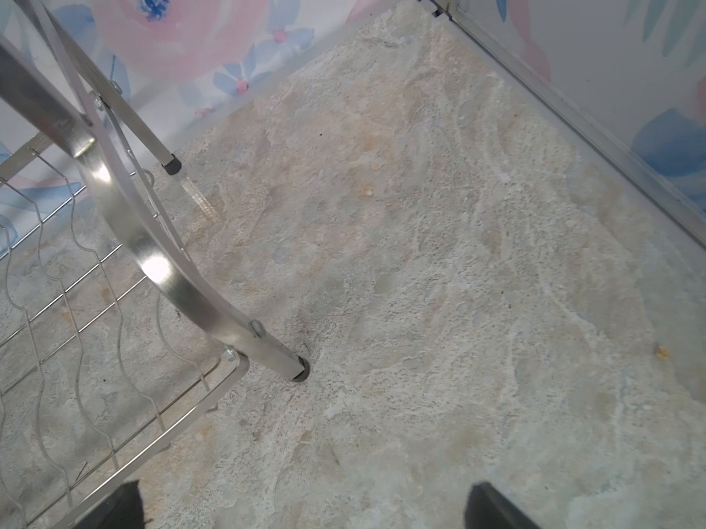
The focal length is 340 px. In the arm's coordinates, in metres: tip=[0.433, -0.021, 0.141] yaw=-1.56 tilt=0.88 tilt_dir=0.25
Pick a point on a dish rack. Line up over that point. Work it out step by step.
Dish rack: at (3, 447)
Where the gripper would land: (360, 474)
Gap right in the image: about -0.297 m
Gap up in the image: about 0.017 m
Image right, in the arm's axes = (cos(yaw), sin(yaw)) = (cos(-1.56), sin(-1.56)) = (0.011, -1.000)
Image up, in the arm's axes = (-sin(yaw), cos(yaw)) = (1.000, 0.011)
Move = gap right * image right + gap up * image up = -0.297 * (0.011, -1.000) + 0.017 * (1.000, 0.011) = (0.014, 0.297) m
Target = tip + move = (0.433, -0.021) + (0.014, 0.297) = (0.447, 0.276) m
Distance to move = sqrt(0.014^2 + 0.297^2) = 0.297 m
Lined up already (within 0.02 m)? 0.297 >= 0.02, so no
